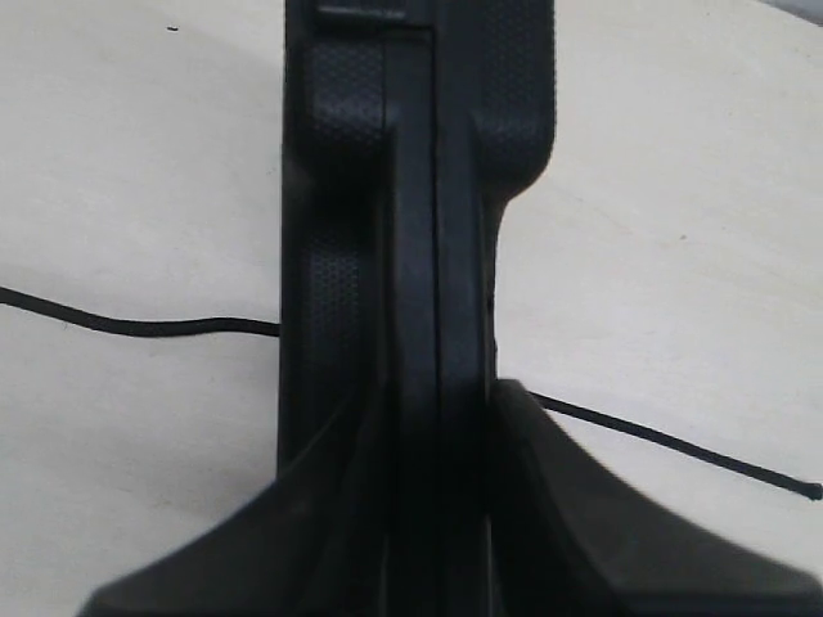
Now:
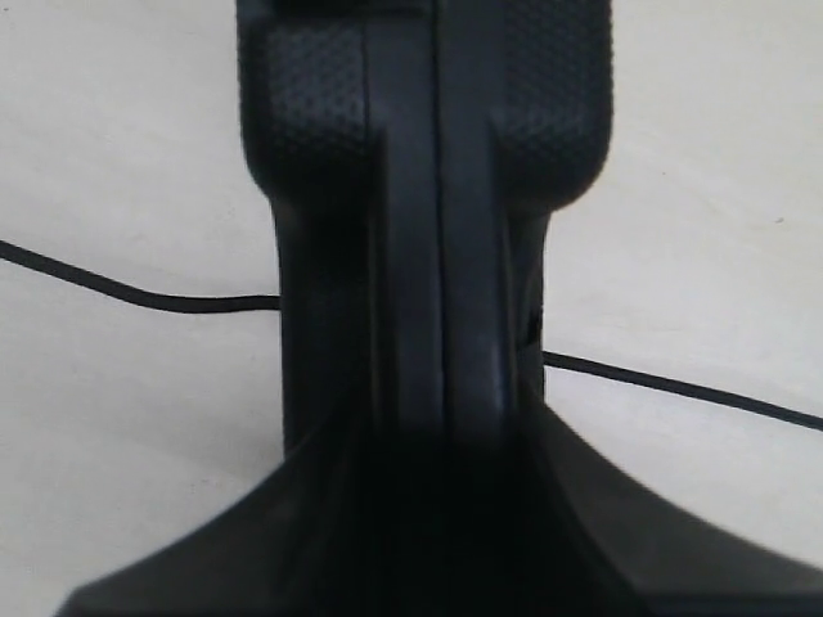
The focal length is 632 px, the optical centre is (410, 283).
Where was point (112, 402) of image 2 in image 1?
[73, 429]
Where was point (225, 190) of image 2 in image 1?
[182, 222]
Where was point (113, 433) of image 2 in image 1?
[75, 459]
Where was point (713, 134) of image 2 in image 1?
[621, 164]
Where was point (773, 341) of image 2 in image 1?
[684, 345]
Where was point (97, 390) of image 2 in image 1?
[58, 417]
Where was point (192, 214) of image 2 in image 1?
[150, 245]
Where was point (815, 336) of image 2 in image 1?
[721, 339]
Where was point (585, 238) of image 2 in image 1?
[516, 258]
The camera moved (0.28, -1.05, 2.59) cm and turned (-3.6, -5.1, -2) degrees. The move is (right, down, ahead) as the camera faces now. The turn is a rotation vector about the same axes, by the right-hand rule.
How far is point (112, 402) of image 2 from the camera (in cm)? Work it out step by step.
Same point in image 1: (73, 429)
Lens distortion: small
With the camera's turn undone = (73, 429) rotated by (3.6, 5.1, 2) degrees = (142, 372)
Parallax in x = 142 - 112 = 30 px
Pixels from centre = 142 - 410 = -268 px
Depth = (focal length * move right - pixels from centre * move ahead) / parallax = (632 * 0.28 - (-268) * 2.59) / 30 = (176.96 - (-694.12)) / 30 = 871.08 / 30 = 29.0 cm
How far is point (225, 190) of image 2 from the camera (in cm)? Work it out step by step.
Same point in image 1: (182, 222)
Lens distortion: small
With the camera's turn undone = (182, 222) rotated by (3.6, 5.1, 2) degrees = (245, 177)
Parallax in x = 245 - 225 = 20 px
Pixels from centre = 245 - 410 = -165 px
Depth = (focal length * move right - pixels from centre * move ahead) / parallax = (632 * 0.28 - (-165) * 2.59) / 20 = (176.96 - (-427.35)) / 20 = 604.31 / 20 = 30.2 cm
